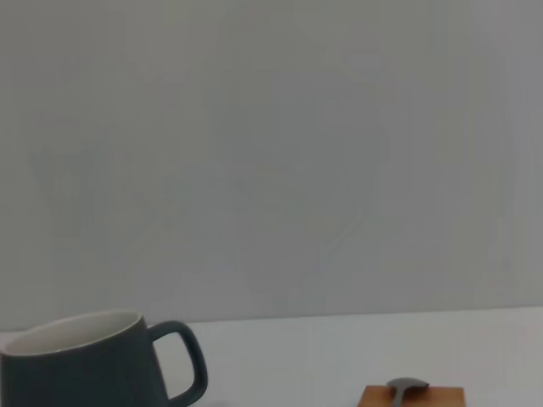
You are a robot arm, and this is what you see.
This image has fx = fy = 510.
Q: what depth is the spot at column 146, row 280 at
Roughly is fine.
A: approx. 62 centimeters
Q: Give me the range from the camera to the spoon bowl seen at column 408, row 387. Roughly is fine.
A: approx. 31 centimeters
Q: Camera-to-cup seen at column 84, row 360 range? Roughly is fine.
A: approx. 28 centimeters
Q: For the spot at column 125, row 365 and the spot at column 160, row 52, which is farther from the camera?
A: the spot at column 160, row 52
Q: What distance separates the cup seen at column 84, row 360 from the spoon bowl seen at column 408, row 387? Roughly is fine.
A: approx. 19 centimeters
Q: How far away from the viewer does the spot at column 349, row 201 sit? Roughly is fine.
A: approx. 54 centimeters
